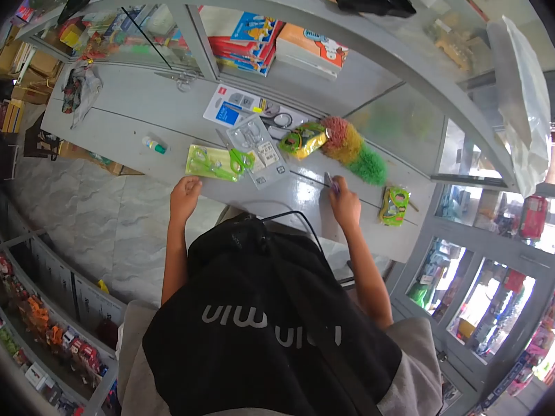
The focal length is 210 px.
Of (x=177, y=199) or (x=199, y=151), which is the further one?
(x=199, y=151)

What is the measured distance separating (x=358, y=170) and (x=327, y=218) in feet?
0.510

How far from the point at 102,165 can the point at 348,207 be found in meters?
1.198

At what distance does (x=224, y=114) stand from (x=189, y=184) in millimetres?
199

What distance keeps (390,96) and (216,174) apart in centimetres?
53.5

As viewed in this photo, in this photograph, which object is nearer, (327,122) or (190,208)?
(190,208)

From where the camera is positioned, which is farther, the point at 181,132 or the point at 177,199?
the point at 181,132

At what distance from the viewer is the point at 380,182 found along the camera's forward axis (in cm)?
52.4

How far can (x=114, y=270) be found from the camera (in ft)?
4.459

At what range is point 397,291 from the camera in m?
1.301

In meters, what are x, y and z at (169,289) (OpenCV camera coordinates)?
(-0.195, 0.149, 0.331)

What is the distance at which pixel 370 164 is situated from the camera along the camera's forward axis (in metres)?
0.508

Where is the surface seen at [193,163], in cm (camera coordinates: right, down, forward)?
(-20.9, -11.0, 49.4)

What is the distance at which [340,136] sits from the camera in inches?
18.21

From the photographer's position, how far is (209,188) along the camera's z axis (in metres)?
0.519

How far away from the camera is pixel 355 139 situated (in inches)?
18.78

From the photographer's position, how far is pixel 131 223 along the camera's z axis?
1.280m

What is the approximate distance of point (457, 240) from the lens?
106.7 centimetres

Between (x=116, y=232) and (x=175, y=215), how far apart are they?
55.42 inches

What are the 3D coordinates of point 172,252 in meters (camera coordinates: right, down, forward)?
(-0.194, 0.084, 0.357)

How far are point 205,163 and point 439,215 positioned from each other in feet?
4.895
